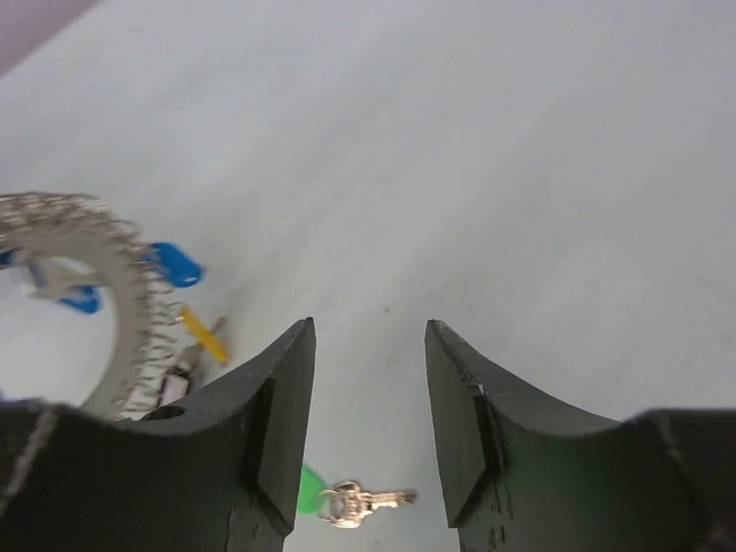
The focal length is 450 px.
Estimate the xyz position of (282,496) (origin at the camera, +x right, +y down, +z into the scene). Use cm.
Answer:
(-2.0, 4.7, 9.7)

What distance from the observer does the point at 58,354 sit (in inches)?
14.24

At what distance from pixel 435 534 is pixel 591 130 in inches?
12.35

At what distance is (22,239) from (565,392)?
0.978 feet

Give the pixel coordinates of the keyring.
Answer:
(121, 305)

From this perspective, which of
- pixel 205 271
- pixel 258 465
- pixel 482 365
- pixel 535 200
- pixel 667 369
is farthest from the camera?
pixel 205 271

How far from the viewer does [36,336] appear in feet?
1.225

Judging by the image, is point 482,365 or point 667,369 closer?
point 482,365

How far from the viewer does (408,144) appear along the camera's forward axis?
1.257ft

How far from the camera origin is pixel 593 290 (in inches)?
11.85

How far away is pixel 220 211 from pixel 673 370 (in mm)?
359

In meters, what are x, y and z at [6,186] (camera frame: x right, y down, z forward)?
(-0.381, -0.096, 0.461)

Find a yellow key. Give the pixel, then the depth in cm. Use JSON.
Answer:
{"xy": [205, 334], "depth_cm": 31.6}

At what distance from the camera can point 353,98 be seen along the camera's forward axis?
41.9 cm

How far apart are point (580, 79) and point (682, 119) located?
85 millimetres

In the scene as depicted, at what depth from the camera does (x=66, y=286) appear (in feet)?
0.690

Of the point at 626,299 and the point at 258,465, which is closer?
the point at 258,465

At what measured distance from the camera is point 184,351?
332mm

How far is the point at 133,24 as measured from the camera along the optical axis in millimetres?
543
